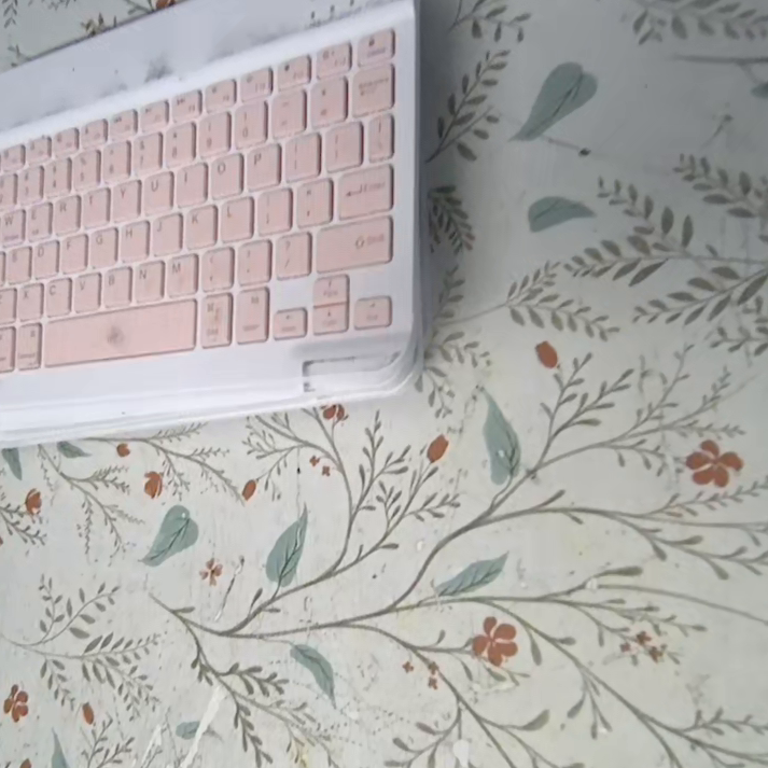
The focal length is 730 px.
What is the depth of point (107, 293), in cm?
32.0
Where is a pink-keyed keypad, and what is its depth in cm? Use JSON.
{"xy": [129, 231], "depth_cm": 31.7}
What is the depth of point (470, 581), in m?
0.262
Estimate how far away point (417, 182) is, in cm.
26.1
